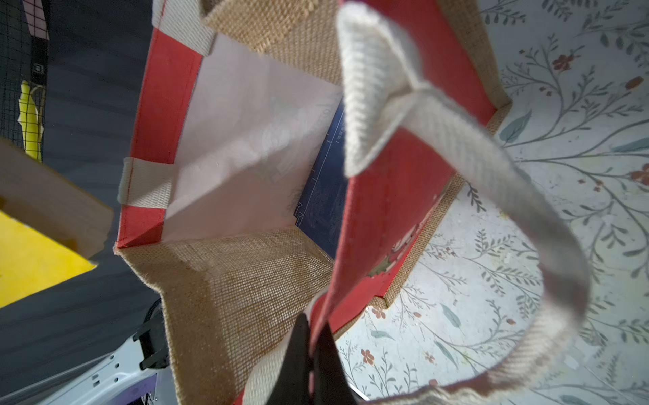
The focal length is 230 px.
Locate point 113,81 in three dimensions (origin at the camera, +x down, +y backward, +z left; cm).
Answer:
(-23.8, -49.4, 43.8)

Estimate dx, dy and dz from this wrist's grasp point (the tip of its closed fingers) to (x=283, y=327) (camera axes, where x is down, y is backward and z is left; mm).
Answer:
(43, -83, 25)

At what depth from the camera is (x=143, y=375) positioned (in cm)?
35.7

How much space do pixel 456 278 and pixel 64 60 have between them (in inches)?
29.23

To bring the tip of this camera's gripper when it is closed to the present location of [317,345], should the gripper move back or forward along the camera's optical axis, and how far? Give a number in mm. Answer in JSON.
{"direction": "back", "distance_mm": 20}

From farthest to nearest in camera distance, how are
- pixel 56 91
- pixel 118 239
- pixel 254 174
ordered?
1. pixel 56 91
2. pixel 254 174
3. pixel 118 239

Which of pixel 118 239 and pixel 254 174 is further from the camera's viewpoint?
pixel 254 174

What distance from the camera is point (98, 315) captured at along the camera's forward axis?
0.576 meters

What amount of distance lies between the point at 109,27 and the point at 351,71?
2.214 feet

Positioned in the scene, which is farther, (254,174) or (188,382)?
(254,174)

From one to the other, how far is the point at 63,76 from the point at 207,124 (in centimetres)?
49.9

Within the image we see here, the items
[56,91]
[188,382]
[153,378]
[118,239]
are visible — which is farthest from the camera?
[56,91]

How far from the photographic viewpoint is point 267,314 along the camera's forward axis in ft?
0.596

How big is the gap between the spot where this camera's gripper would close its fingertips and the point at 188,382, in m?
0.092

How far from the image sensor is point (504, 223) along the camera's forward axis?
229 millimetres

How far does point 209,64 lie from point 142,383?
45.7 centimetres

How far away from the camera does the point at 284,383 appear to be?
61 mm

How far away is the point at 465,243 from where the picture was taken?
24.9cm

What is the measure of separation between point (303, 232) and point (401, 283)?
0.425 feet

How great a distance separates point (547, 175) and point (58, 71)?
76.9cm

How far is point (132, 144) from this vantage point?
6.62 inches

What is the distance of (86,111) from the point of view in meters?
0.476

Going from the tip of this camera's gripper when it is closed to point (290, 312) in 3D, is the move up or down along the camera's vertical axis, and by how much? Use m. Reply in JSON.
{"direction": "down", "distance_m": 0.038}

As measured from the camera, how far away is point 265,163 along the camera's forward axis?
0.247m

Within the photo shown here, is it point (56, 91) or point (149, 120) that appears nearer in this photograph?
point (149, 120)

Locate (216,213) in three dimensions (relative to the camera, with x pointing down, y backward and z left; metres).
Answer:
(0.014, -0.233, 0.100)

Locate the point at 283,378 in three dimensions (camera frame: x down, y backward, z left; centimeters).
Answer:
(4.6, -6.3, 0.9)
